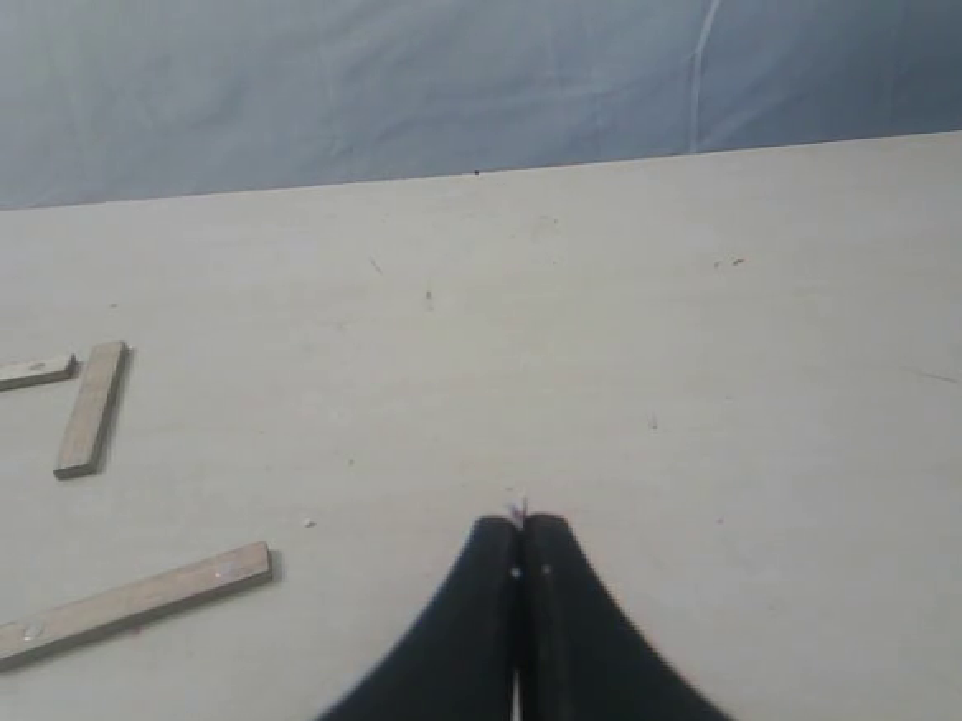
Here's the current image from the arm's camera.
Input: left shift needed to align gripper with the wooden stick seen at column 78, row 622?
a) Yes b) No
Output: a) Yes
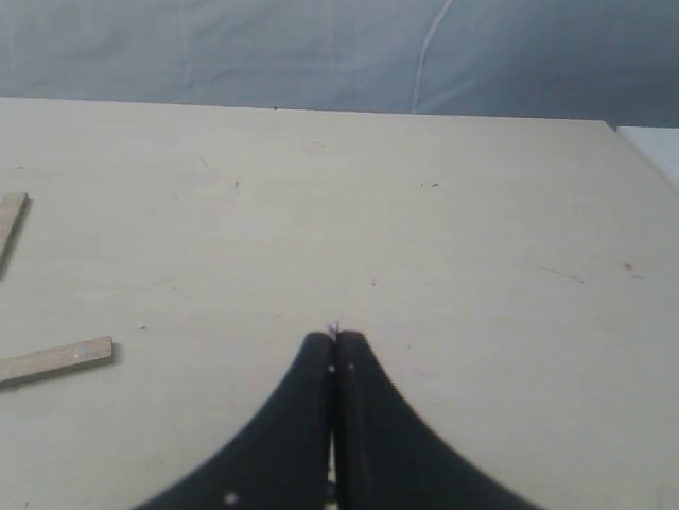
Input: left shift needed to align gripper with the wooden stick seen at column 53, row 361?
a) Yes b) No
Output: a) Yes
